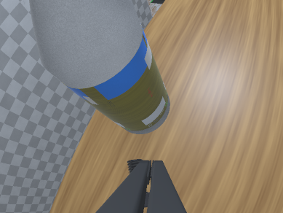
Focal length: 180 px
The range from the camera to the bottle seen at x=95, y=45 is 8 cm.
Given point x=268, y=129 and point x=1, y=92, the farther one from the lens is point x=1, y=92.
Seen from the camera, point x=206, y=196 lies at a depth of 15 cm.
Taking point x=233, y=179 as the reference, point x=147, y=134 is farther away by 4 cm.
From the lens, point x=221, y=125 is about 18 cm away.
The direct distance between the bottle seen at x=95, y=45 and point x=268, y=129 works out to 18 cm.
